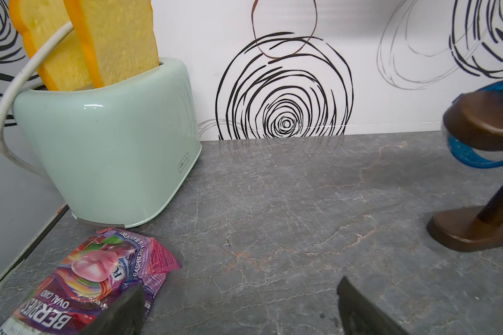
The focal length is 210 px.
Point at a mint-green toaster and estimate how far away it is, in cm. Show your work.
Pixel: (115, 140)
Endpoints: (99, 88), (132, 227)
Size in the image = √((132 - 99)² + (227 - 88)²) = 143 px
True size ≈ 15.0 cm
Distance = focal length × true size / size in the image = 210 × 15.0 / 143 = 22.0 cm
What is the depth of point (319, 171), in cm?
36.3
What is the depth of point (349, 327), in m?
0.084
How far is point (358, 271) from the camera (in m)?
0.223
